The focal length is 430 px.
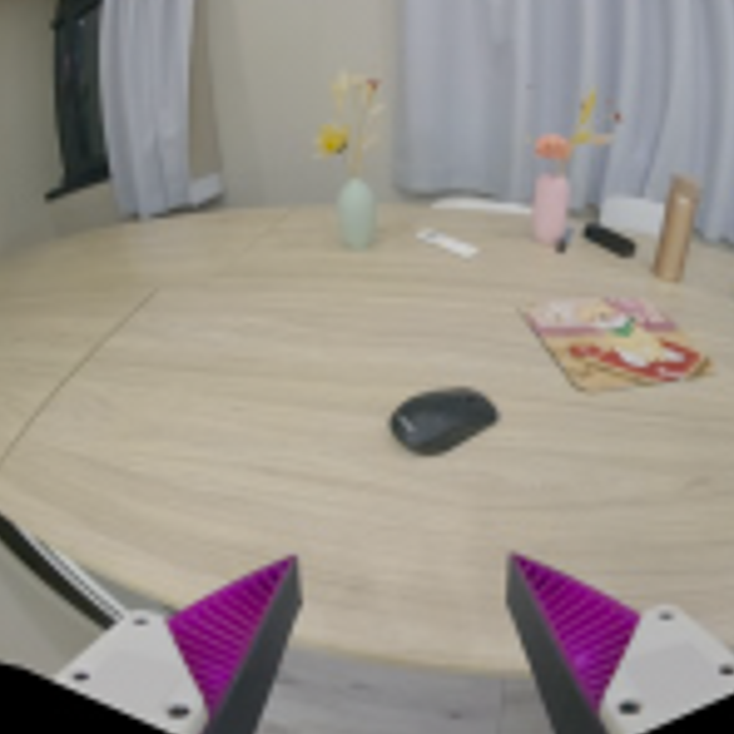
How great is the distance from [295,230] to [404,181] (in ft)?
1.942

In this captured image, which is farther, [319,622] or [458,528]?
[458,528]

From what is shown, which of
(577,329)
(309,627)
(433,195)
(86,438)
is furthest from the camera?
(433,195)

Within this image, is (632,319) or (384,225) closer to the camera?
(632,319)

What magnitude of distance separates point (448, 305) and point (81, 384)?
0.550 meters

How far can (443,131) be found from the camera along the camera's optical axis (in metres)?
1.234

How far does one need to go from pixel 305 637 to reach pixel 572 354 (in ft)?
1.447

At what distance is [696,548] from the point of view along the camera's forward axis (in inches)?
10.74

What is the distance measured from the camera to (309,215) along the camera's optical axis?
3.345ft

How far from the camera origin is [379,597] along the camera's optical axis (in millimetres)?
284

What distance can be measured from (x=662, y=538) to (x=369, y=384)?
34.1cm

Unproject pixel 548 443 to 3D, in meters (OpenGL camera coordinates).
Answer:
(0.176, -0.074, -0.393)

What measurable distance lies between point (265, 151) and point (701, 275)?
1419 millimetres

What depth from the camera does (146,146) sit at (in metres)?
1.253

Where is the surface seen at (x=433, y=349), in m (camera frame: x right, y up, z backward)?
(0.082, 0.022, -0.531)

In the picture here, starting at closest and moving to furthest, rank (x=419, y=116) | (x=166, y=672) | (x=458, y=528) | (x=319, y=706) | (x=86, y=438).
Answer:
(x=166, y=672)
(x=458, y=528)
(x=86, y=438)
(x=319, y=706)
(x=419, y=116)

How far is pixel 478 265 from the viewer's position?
0.733 m

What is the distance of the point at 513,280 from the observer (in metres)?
0.678

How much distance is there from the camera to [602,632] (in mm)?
86

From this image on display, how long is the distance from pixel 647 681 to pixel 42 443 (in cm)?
61.0

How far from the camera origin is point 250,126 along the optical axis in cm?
135.9

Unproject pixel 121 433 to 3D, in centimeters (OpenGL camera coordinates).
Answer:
(-28.6, -7.1, -44.0)

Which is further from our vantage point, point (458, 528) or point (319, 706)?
point (319, 706)
